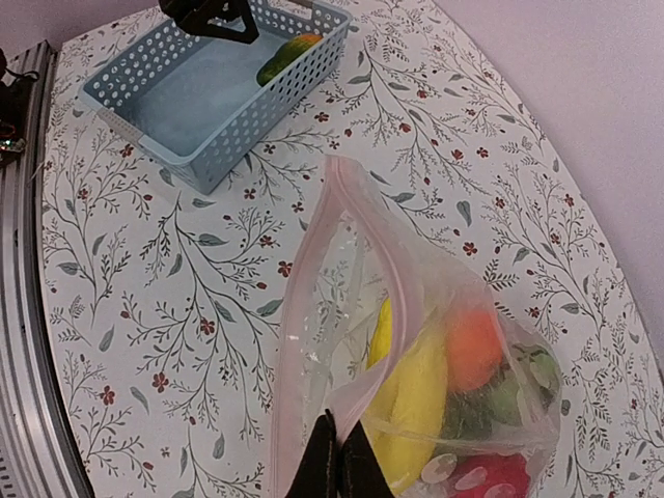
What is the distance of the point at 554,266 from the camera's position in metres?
0.375

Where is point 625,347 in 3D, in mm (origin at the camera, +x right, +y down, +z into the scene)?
(387, 133, 345)

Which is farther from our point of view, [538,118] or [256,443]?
[538,118]

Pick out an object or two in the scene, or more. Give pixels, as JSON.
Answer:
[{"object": "pinkish-red ball", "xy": [498, 477]}, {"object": "pinkish zipper", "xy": [296, 311]}, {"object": "yellow banana", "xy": [415, 394]}]

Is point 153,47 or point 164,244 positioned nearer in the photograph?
point 164,244

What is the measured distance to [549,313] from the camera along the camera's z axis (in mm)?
352

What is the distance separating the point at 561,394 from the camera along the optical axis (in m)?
0.314

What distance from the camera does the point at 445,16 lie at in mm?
539

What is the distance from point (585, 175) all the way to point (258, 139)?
1.496ft

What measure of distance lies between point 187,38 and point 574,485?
30.19 inches

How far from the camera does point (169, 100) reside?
405 millimetres

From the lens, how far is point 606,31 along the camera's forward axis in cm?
29.3

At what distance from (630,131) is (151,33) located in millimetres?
627

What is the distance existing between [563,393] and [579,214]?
24.3 centimetres

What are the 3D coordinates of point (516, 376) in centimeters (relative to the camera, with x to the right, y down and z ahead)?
(18.9, 13.4, 31.6)

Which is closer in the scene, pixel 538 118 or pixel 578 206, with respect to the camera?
pixel 578 206

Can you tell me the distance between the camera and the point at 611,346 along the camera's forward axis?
0.344 metres

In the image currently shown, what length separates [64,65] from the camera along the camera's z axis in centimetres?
42.8
